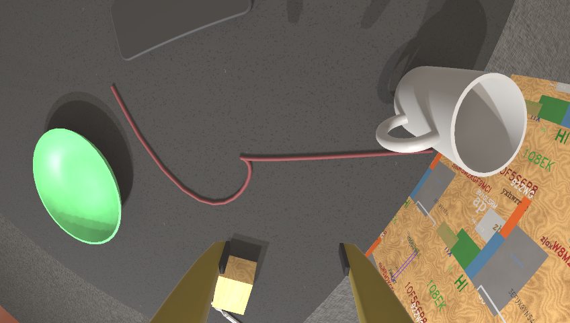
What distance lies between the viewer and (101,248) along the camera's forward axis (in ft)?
1.09

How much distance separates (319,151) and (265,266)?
159 millimetres

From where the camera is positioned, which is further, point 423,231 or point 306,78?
point 423,231

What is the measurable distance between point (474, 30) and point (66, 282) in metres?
2.81

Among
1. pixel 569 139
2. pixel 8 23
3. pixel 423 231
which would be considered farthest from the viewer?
pixel 423 231

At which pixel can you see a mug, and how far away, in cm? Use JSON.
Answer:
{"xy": [477, 120], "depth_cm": 20.6}

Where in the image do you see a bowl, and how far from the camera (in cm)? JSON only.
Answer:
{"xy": [77, 186], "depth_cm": 29.4}

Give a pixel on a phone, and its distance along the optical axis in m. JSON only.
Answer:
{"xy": [167, 21], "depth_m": 0.224}

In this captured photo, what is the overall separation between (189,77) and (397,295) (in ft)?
2.32

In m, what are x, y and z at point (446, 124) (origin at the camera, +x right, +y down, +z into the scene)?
(0.102, -0.023, 0.155)

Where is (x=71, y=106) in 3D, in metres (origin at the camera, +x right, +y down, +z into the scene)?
(-0.256, -0.066, 0.262)

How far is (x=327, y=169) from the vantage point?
0.28 m

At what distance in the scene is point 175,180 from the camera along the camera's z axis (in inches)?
11.24

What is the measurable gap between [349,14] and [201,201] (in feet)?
0.79

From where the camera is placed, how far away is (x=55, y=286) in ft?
5.78

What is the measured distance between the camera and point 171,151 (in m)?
0.28

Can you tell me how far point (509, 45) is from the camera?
1016 millimetres

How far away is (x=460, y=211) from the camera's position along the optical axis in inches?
22.83

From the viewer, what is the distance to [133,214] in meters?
0.31

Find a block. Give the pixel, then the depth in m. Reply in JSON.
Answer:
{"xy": [234, 285], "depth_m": 0.287}
